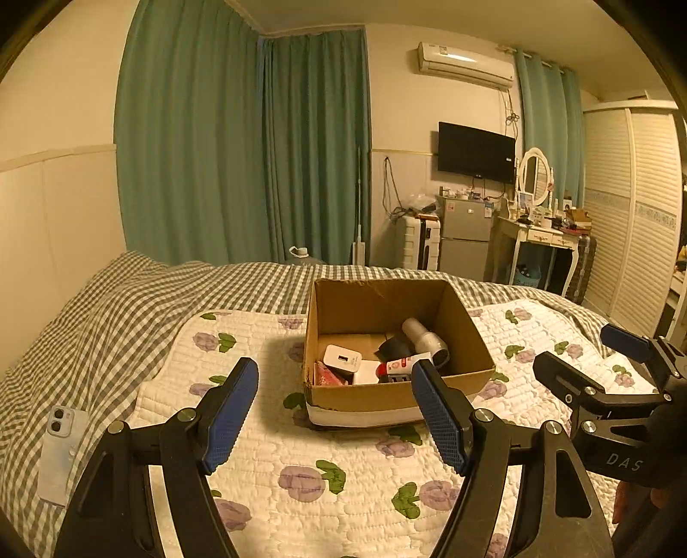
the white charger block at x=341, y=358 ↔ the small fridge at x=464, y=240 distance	180 cm
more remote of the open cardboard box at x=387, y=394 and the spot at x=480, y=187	The spot at x=480, y=187
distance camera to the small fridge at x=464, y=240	178 cm
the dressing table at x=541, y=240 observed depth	156 cm
